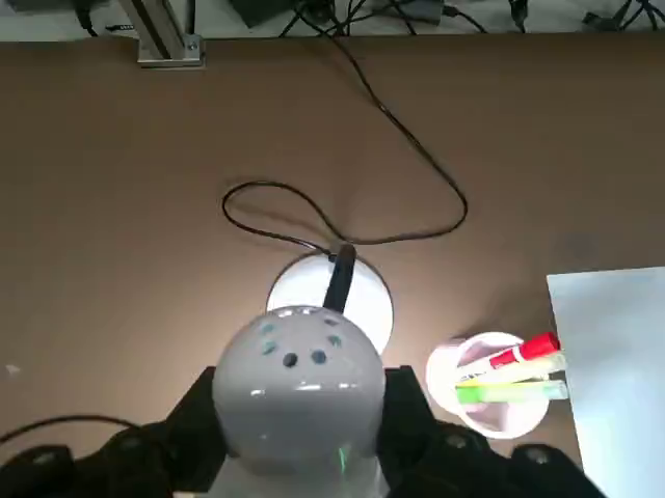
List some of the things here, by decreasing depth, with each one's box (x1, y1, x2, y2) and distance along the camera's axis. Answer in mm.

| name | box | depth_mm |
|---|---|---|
| metal profile post | [119, 0, 205, 68] | 486 |
| white sheet | [548, 268, 665, 498] | 461 |
| black power cable | [0, 414, 141, 446] | 412 |
| white cup | [426, 332, 549, 439] | 378 |
| yellow highlighter | [457, 352, 566, 387] | 343 |
| green highlighter | [456, 380, 568, 405] | 335 |
| red marker | [456, 332, 560, 383] | 327 |

